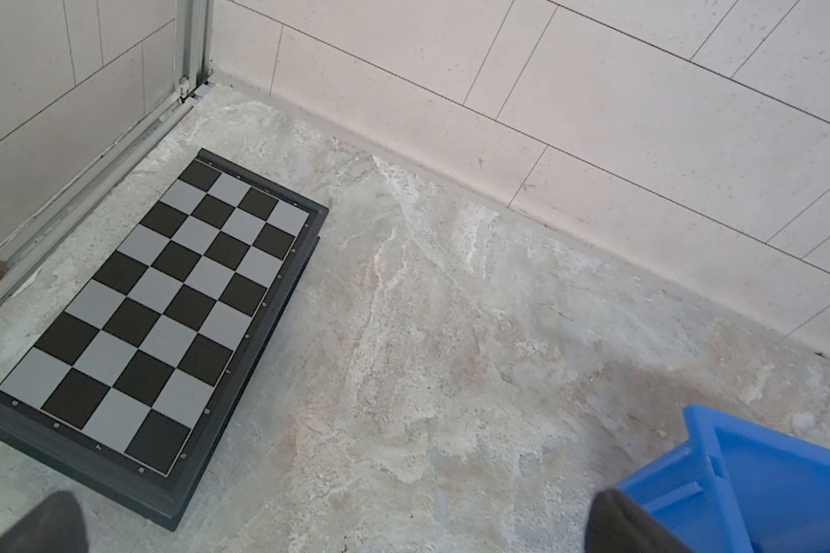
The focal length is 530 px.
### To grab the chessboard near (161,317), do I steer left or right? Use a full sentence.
With respect to the fingers, the chessboard near (161,317) is located on the left.

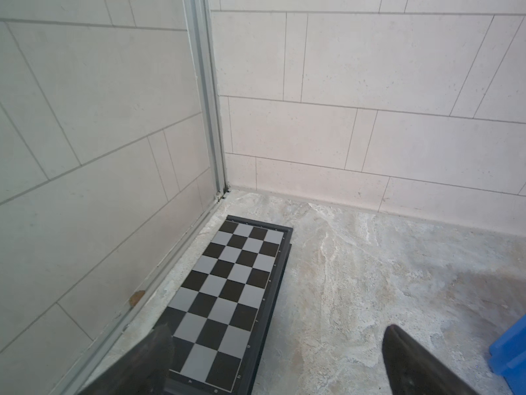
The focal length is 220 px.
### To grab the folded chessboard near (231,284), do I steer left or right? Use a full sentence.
With respect to the fingers, the folded chessboard near (231,284) is located on the left.

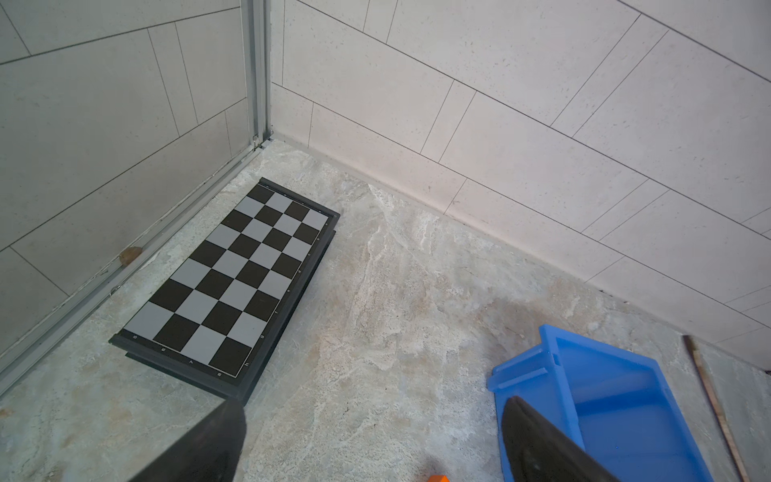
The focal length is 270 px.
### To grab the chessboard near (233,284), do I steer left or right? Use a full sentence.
With respect to the fingers, the chessboard near (233,284) is located on the left.

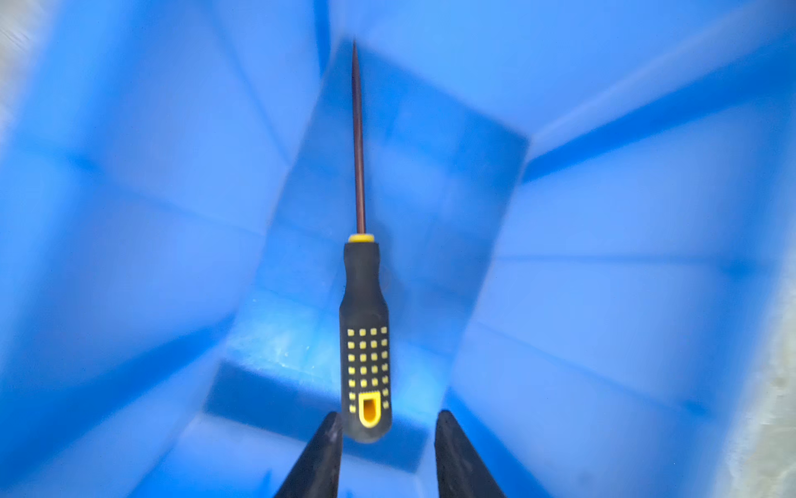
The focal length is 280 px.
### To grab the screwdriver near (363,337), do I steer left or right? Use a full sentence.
With respect to the fingers, the screwdriver near (363,337) is located on the left.

